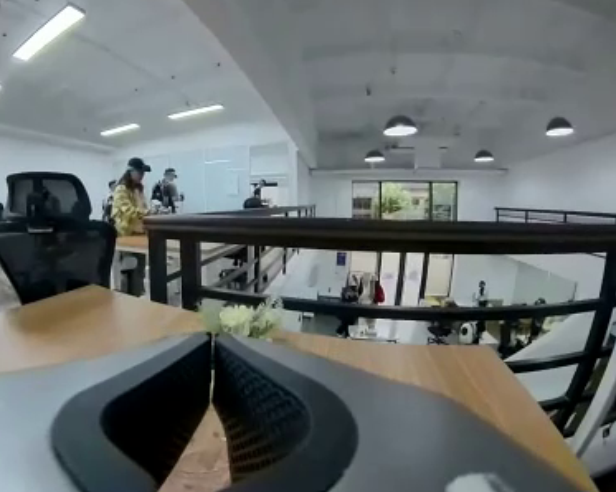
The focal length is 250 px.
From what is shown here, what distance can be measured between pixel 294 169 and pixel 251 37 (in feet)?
12.40

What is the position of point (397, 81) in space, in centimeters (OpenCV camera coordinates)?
(206.5, -328.5, 477.8)

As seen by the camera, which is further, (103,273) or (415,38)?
(415,38)

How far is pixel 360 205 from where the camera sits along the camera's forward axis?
22.727ft

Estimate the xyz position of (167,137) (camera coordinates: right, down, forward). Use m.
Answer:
(-3.219, -2.615, 4.938)

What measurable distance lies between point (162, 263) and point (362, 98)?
6165mm

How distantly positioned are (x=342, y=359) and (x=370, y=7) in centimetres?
412.6

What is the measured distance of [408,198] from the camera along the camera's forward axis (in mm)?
6989

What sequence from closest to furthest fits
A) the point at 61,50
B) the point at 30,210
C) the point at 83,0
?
the point at 30,210, the point at 83,0, the point at 61,50

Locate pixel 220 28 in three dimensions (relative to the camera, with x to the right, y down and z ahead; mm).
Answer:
(-445, -1373, 1174)

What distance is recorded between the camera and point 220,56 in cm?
352.6

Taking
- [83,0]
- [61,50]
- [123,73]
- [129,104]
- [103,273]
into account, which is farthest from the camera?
[129,104]

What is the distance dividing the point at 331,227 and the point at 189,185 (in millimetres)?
5455

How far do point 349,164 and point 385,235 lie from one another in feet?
21.39

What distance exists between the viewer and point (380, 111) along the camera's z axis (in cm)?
607.6

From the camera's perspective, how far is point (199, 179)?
519.5 cm

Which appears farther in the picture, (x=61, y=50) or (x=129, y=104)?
(x=129, y=104)

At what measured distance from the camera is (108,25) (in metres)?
1.92

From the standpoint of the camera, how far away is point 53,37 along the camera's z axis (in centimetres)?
105.5

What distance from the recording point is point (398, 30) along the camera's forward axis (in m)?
3.19

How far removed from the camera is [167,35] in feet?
8.54

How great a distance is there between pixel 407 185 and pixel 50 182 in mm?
7484

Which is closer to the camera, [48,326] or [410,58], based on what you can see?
[48,326]
